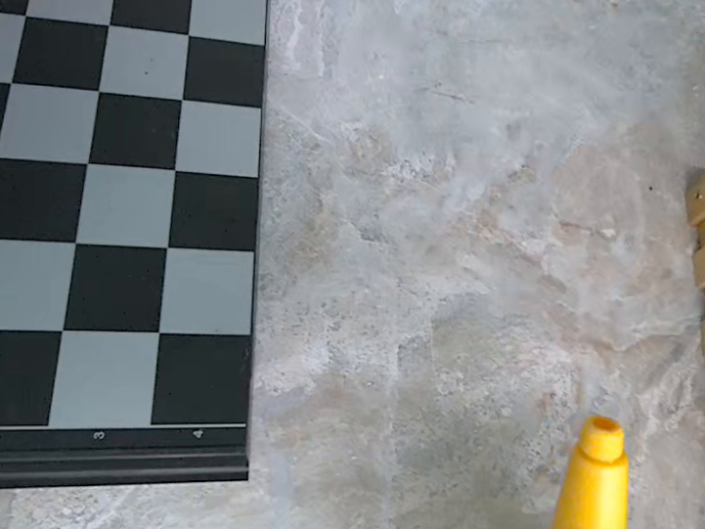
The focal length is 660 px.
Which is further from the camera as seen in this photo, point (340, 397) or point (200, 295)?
point (340, 397)

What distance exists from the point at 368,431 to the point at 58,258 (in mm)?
149

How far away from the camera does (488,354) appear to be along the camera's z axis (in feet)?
1.081

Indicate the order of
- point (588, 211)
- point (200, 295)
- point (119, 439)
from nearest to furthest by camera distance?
point (119, 439) < point (200, 295) < point (588, 211)

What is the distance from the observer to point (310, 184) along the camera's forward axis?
0.356 m

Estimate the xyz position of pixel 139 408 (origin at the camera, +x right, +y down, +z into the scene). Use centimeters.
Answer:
(-8.0, 5.3, 27.0)

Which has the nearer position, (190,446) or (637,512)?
(190,446)

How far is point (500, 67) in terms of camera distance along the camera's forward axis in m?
0.402

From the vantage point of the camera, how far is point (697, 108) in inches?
16.04

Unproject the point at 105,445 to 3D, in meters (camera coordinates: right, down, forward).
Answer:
(-0.091, 0.065, 0.264)

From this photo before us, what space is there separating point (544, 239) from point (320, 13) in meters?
0.182

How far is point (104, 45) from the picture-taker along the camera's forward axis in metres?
0.332

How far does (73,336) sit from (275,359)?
0.279 feet

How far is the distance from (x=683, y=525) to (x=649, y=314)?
0.105 meters

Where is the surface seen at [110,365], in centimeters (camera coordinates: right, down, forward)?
(-9.3, 3.8, 27.5)

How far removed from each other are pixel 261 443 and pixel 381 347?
0.229ft

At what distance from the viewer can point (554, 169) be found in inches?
14.85

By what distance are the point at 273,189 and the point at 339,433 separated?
0.406 feet

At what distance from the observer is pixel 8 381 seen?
27.0 cm

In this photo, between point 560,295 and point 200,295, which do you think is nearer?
point 200,295

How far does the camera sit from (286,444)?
305 mm

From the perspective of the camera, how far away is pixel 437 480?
0.996ft

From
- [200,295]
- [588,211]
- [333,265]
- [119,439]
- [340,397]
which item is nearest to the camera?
[119,439]
